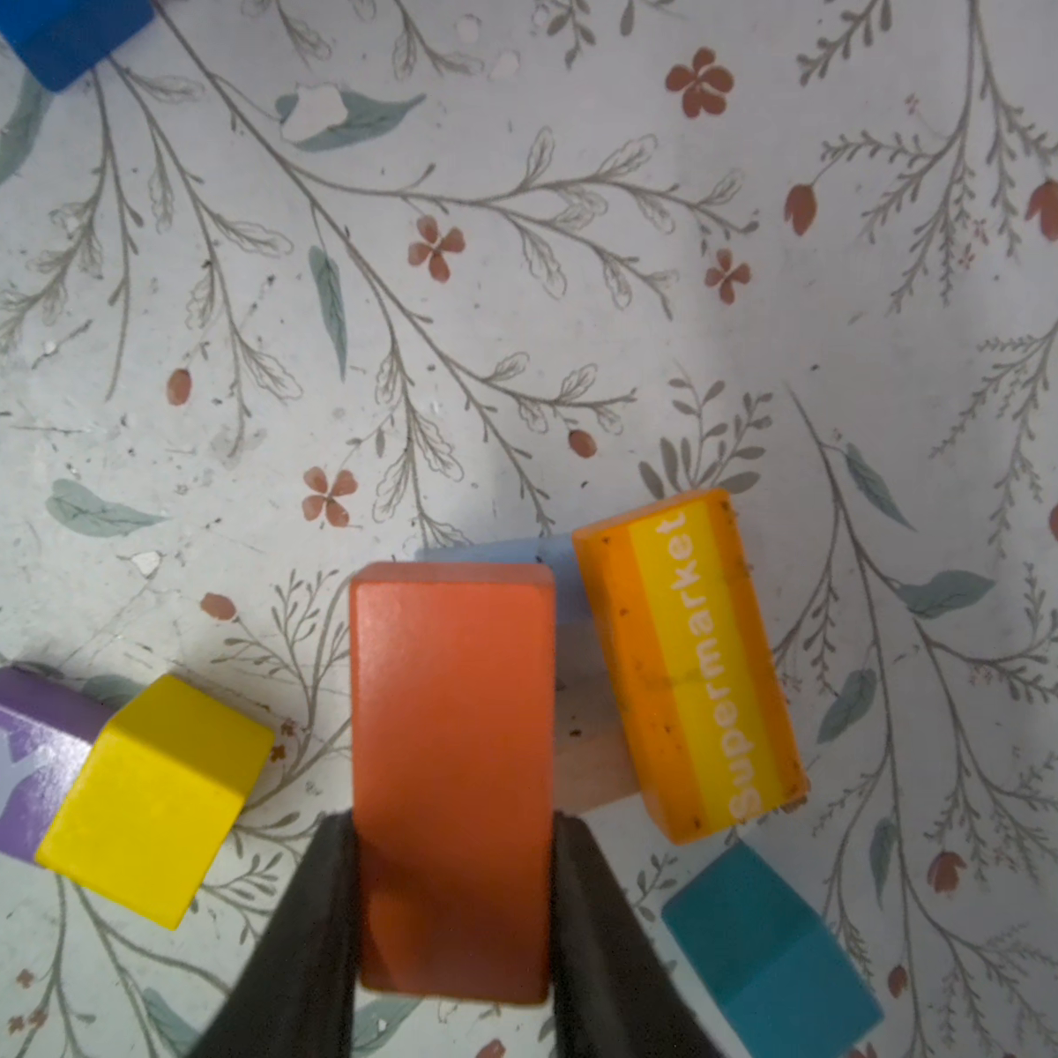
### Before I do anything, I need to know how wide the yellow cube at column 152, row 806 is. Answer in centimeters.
Roughly 3.0 cm

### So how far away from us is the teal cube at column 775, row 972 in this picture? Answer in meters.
Roughly 0.128 m

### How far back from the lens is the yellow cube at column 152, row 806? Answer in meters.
Roughly 0.113 m

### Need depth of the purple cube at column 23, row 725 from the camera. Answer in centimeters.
Roughly 12.4 cm

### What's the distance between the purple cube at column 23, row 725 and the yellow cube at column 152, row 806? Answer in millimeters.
Roughly 37 mm

